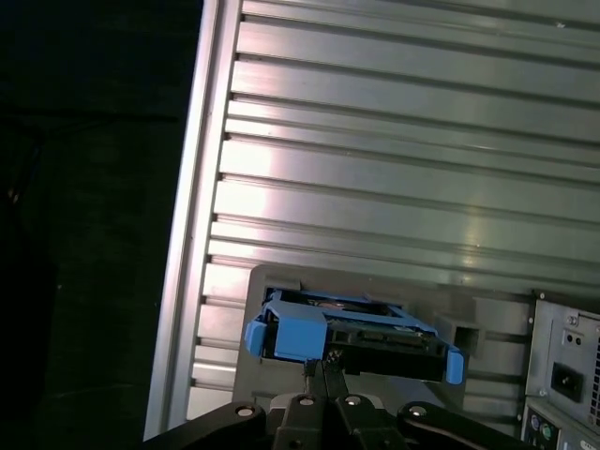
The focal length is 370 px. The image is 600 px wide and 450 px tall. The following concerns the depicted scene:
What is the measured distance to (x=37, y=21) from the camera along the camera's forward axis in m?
1.18

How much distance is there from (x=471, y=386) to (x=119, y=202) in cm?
113.0

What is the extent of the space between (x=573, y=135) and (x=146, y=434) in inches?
20.09

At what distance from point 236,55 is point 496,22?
0.852 ft

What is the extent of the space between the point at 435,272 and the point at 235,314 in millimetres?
198

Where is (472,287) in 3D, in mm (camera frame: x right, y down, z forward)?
(168, 57, 360)

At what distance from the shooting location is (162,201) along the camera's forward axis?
117.3cm

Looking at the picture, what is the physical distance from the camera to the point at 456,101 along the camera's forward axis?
36.3cm

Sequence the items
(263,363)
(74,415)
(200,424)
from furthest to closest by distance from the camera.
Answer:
(74,415) → (263,363) → (200,424)

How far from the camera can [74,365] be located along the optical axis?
115.6 centimetres

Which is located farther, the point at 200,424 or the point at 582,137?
the point at 582,137

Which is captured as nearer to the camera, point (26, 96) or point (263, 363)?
point (263, 363)

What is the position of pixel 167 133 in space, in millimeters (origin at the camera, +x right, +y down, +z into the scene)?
(-424, -305, 1178)

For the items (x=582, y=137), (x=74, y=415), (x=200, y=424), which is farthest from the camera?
(x=74, y=415)

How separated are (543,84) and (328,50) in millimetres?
216

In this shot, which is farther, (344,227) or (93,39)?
(93,39)

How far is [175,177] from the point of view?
1175 mm

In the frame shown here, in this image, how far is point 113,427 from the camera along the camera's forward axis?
3.775 feet

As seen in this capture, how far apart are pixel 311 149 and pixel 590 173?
0.28 m

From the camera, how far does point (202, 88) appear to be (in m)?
0.36

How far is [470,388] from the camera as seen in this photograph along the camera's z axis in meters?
0.36

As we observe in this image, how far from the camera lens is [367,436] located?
8.7 cm

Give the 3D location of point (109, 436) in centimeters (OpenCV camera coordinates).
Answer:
(-59.9, 65.0, 114.9)
